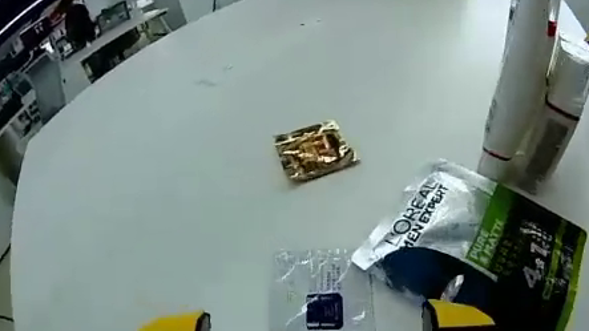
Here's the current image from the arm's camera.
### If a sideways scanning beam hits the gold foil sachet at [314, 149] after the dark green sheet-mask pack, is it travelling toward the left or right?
Left.

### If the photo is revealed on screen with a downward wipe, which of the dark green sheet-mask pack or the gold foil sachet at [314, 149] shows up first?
The gold foil sachet.

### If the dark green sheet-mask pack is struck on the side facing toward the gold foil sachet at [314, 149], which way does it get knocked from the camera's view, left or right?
Right.

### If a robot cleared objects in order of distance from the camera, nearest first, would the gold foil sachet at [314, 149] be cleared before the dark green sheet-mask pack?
No.

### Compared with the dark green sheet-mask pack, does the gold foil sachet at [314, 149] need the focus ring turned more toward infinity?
Yes.

